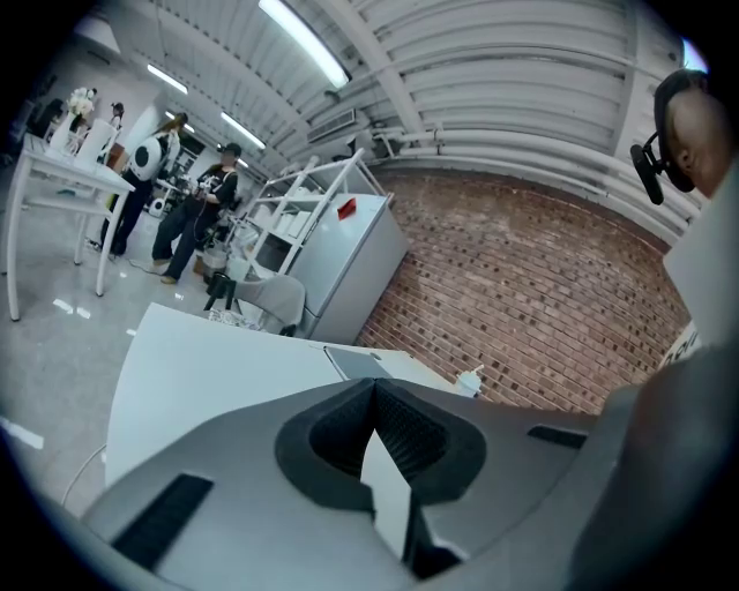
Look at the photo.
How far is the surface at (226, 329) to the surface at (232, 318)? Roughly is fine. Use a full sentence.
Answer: The 3D distance between the surface at (226, 329) and the surface at (232, 318) comes to 0.65 m.
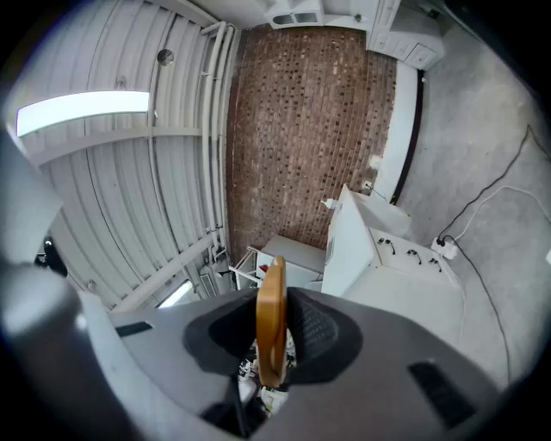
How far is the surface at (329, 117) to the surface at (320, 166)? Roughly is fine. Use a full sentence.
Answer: The 3D distance between the surface at (329, 117) and the surface at (320, 166) comes to 0.64 m.
